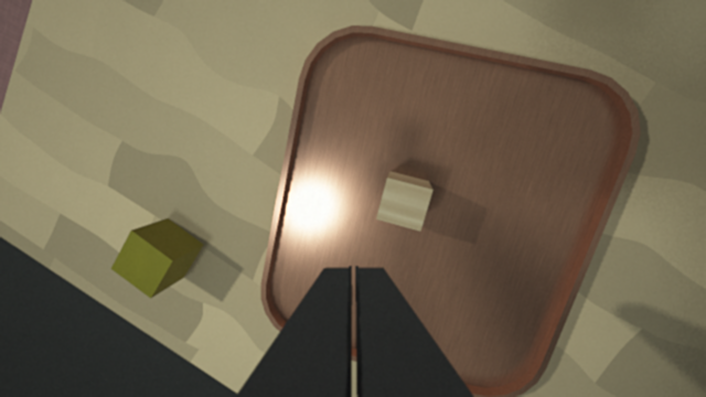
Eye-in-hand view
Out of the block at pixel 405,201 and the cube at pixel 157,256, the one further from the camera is the cube.
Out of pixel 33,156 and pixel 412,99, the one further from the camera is pixel 33,156.
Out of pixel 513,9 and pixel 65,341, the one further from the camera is pixel 65,341.
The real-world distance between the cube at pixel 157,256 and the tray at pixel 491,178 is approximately 22.5 centimeters.
